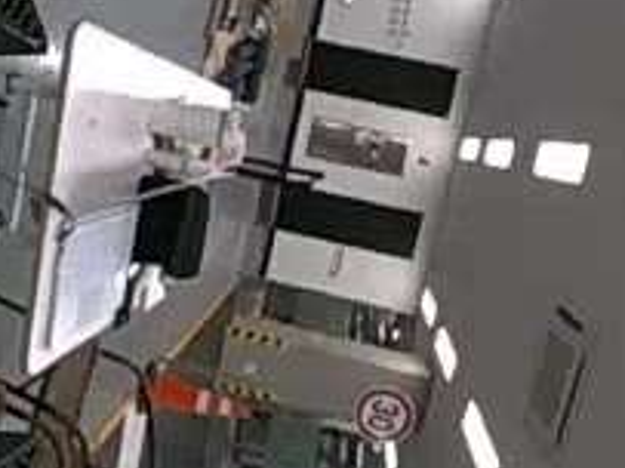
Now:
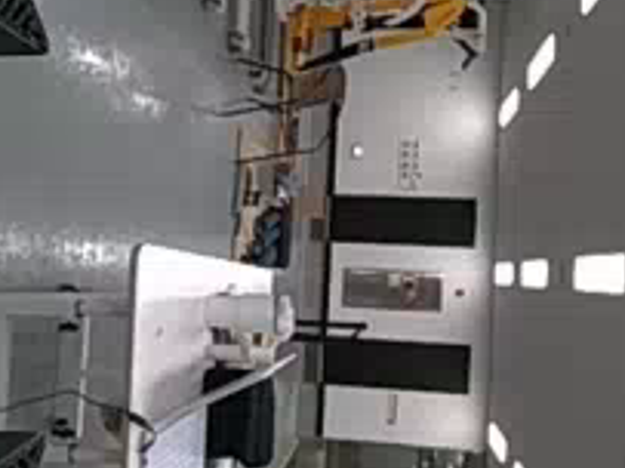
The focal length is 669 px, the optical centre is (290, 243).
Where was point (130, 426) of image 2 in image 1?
[49, 211]
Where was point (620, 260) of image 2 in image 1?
[583, 150]
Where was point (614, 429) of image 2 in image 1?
[537, 307]
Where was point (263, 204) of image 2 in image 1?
[239, 33]
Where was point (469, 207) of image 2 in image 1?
[451, 77]
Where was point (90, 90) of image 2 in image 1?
out of view
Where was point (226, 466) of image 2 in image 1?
[153, 274]
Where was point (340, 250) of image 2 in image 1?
[312, 99]
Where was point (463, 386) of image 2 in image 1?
[408, 251]
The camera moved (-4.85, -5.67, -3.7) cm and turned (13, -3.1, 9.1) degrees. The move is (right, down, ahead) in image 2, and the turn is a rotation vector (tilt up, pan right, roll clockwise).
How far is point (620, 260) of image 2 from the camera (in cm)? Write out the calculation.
In image 1: (583, 150)
Lens distortion: small
With the camera's turn undone = (583, 150) rotated by (-13, 3.1, -9.1) degrees = (616, 253)
Disparity in y = 253 - 260 = -7 px, too small to triangulate
Estimated depth ≈ 471.6 cm
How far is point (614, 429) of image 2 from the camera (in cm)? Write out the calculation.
In image 1: (537, 307)
Lens distortion: small
With the camera's turn undone = (537, 307) rotated by (-13, 3.1, -9.1) degrees = (611, 422)
Disparity in y = 422 - 429 = -7 px, too small to triangulate
Estimated depth ≈ 465.6 cm
